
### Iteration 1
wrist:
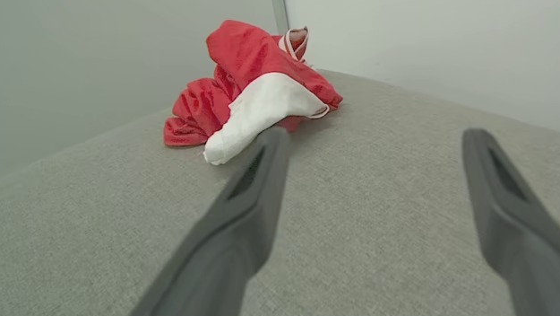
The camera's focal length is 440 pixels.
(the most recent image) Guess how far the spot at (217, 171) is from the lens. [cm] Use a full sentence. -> Relative to the camera, the spot at (217, 171) sits at a depth of 41.7 cm.
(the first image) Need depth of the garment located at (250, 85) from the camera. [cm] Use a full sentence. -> The garment located at (250, 85) appears at a camera distance of 42.0 cm.

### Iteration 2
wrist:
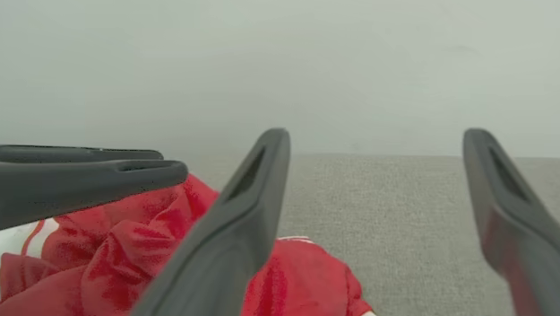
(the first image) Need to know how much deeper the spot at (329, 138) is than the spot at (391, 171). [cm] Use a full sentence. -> How much farther the spot at (329, 138) is than the spot at (391, 171) from the camera: 6.8 cm.
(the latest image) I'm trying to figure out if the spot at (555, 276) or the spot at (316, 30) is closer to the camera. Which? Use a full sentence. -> In the depth comparison of the spot at (555, 276) and the spot at (316, 30), the closer one is the spot at (555, 276).

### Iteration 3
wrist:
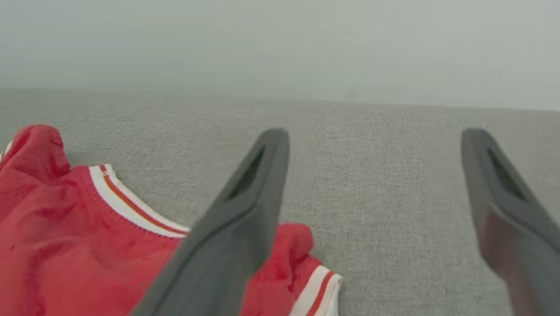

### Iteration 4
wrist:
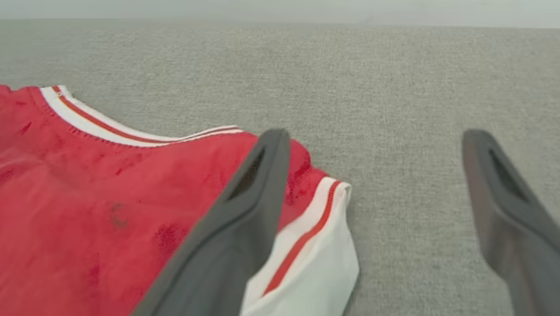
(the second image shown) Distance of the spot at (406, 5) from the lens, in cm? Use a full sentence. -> Measured from the camera, the spot at (406, 5) is 54.4 cm away.
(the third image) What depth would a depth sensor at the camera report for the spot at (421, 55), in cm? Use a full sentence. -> The z-distance from the camera to the spot at (421, 55) is 58.2 cm.
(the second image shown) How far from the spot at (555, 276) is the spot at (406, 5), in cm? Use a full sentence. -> distance from the spot at (406, 5) to the spot at (555, 276) is roughly 54.1 cm
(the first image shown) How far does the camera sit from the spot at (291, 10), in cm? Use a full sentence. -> The distance from the camera to the spot at (291, 10) is 98.0 cm.
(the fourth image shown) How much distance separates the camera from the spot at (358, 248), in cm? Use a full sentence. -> The distance between the lens and the spot at (358, 248) is 20.9 cm.
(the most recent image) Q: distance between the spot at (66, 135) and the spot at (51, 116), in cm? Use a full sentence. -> The straight-line distance between the spot at (66, 135) and the spot at (51, 116) is 2.1 cm.
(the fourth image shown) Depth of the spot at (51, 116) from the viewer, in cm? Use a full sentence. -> Relative to the camera, the spot at (51, 116) sits at a depth of 28.7 cm.
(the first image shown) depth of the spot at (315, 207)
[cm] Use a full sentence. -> The range from the camera to the spot at (315, 207) is 33.8 cm.
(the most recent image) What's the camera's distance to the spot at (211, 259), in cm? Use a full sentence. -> The depth at the spot at (211, 259) is 8.1 cm.
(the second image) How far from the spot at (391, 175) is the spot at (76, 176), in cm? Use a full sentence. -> In the real scene, the spot at (76, 176) and the spot at (391, 175) are separated by 29.3 cm, point to point.
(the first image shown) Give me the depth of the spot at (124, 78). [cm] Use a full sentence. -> The depth of the spot at (124, 78) is 87.7 cm.
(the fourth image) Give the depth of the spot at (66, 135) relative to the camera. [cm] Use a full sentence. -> The camera is separated from the spot at (66, 135) by 27.6 cm.
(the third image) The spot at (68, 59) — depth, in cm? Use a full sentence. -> The camera is separated from the spot at (68, 59) by 70.7 cm.
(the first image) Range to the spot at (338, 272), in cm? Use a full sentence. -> Measured from the camera, the spot at (338, 272) is 27.9 cm away.
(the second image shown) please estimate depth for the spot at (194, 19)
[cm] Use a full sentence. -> The spot at (194, 19) appears at a camera distance of 60.7 cm.
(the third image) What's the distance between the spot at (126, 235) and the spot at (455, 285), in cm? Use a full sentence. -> The vector from the spot at (126, 235) to the spot at (455, 285) has a length of 20.1 cm.
